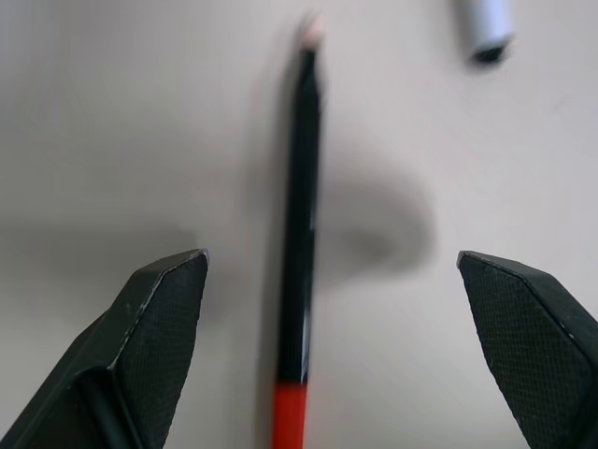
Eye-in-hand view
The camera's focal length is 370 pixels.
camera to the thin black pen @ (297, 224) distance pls It's 113 mm away.
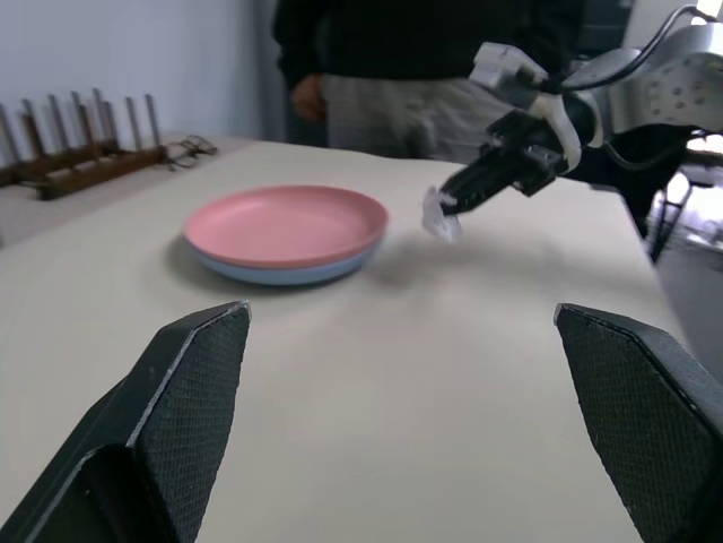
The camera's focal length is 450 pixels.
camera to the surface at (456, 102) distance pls It's 805 mm away.
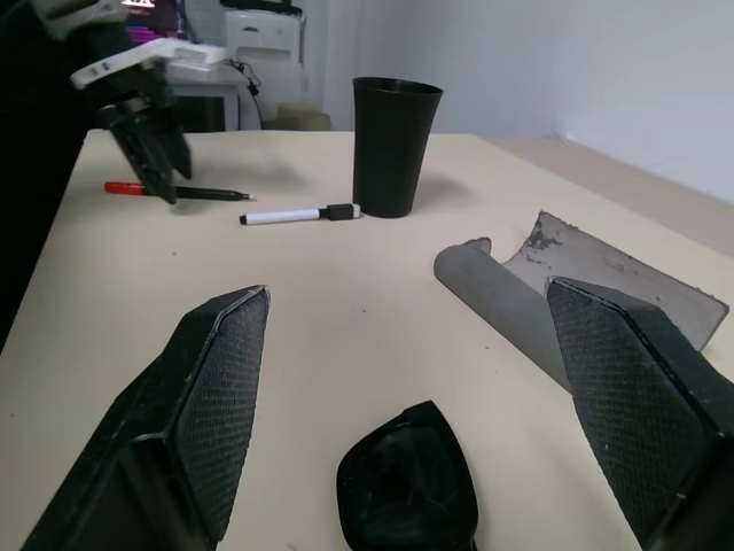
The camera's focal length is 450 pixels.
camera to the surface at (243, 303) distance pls It's 88 mm away.
